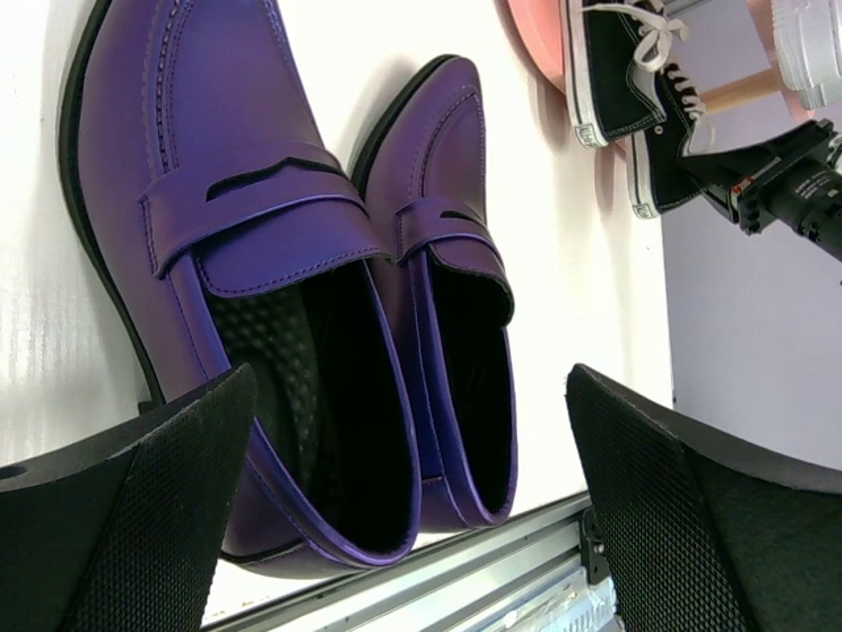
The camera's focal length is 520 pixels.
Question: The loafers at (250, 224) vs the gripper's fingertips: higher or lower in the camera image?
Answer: Higher.

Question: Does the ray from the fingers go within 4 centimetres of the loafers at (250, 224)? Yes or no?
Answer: No.

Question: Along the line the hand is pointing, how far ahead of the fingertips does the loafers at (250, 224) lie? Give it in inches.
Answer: 2.5

